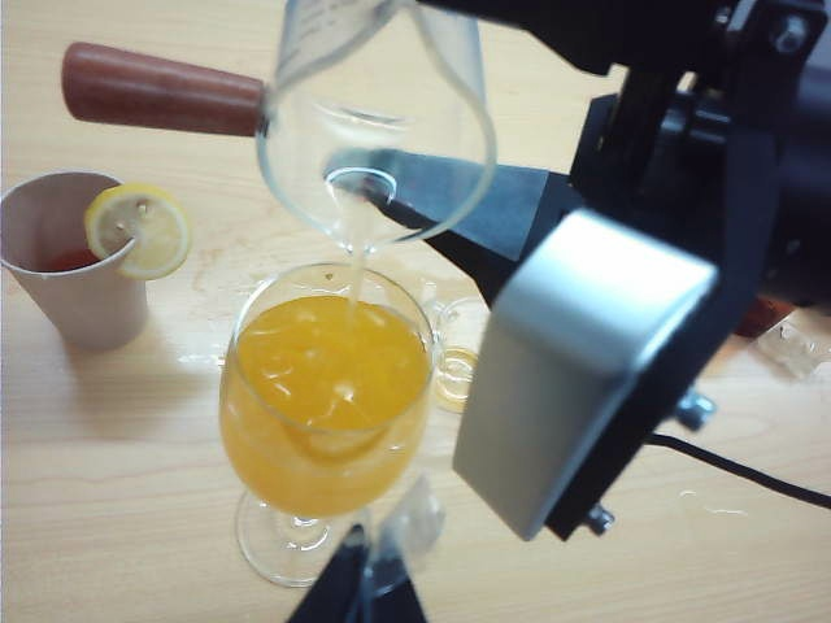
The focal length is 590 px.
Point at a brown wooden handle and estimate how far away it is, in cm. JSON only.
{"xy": [161, 88], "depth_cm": 14.2}
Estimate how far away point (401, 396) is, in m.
0.202
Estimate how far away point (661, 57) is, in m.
0.116
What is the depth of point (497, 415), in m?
0.101
